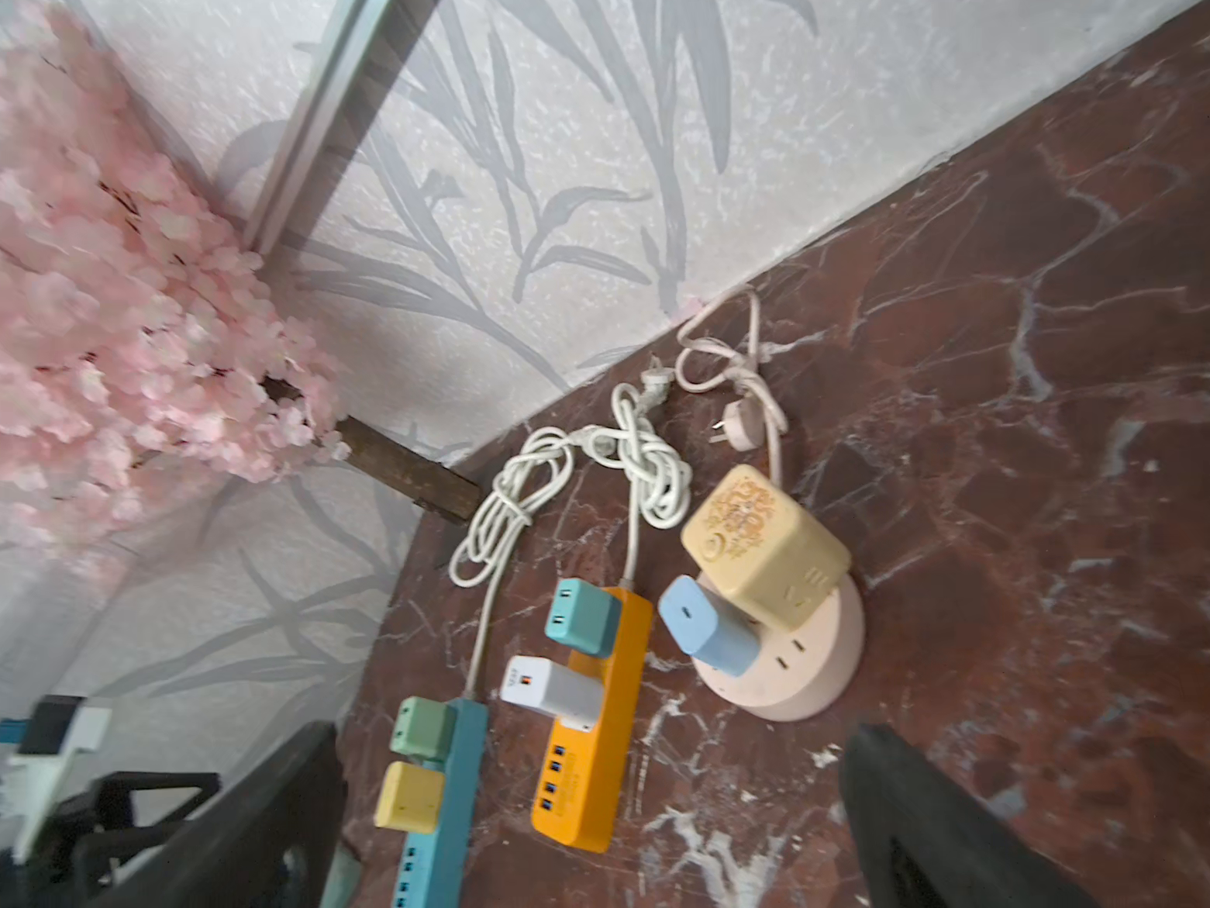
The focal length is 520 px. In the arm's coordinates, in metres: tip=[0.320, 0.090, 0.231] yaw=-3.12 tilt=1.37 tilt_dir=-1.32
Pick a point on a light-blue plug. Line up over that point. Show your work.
Light-blue plug: at (707, 626)
Where the gripper would land: (1025, 899)
Gap right in the picture ~ -0.075 m
Gap up in the picture ~ 0.106 m
Picture right, in the arm's axes = (cos(yaw), sin(yaw)) = (cos(-3.12), sin(-3.12)) = (-1.000, -0.022)
Picture up, in the arm's axes = (-sin(yaw), cos(yaw)) = (0.022, -1.000)
Move = gap right * picture right + gap up * picture up = -0.075 * (-1.000, -0.022) + 0.106 * (0.022, -1.000) = (0.077, -0.104) m
Target = tip + move = (0.320, 0.090) + (0.077, -0.104) = (0.397, -0.014) m
Length of the move = sqrt(0.077**2 + (-0.104)**2) = 0.129 m
Lined up before moving (within 0.02 m)? 0.129 >= 0.02, so no
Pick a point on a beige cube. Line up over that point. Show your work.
Beige cube: at (765, 557)
Where the gripper would land: (1025, 899)
Gap right in the picture ~ -0.026 m
Gap up in the picture ~ 0.116 m
Picture right, in the arm's axes = (cos(yaw), sin(yaw)) = (cos(-3.12), sin(-3.12)) = (-1.000, -0.022)
Picture up, in the arm's axes = (-sin(yaw), cos(yaw)) = (0.022, -1.000)
Move = gap right * picture right + gap up * picture up = -0.026 * (-1.000, -0.022) + 0.116 * (0.022, -1.000) = (0.029, -0.115) m
Target = tip + move = (0.320, 0.090) + (0.029, -0.115) = (0.349, -0.025) m
Length of the move = sqrt(0.029**2 + (-0.115)**2) = 0.119 m
Lined up before moving (within 0.02 m)? 0.119 >= 0.02, so no
